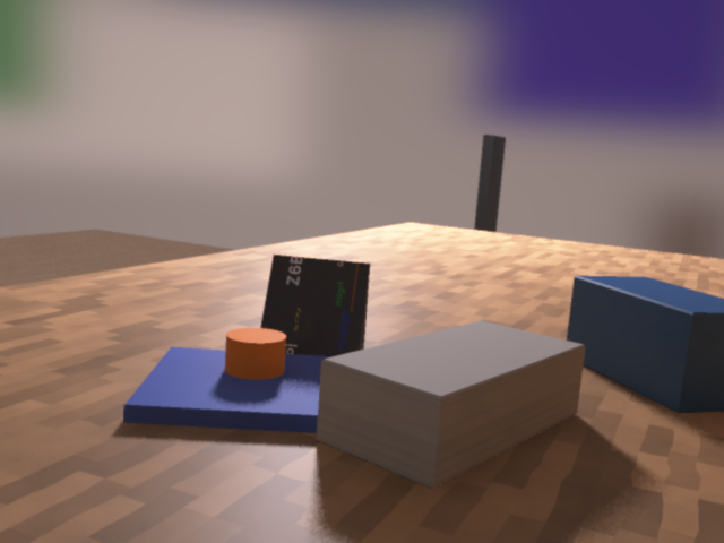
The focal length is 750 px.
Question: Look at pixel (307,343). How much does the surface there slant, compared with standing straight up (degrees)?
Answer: 27

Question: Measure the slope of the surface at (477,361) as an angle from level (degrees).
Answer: 0

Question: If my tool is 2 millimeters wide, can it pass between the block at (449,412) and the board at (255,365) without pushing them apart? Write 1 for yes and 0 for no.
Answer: 1

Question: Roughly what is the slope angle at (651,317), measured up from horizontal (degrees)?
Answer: 90

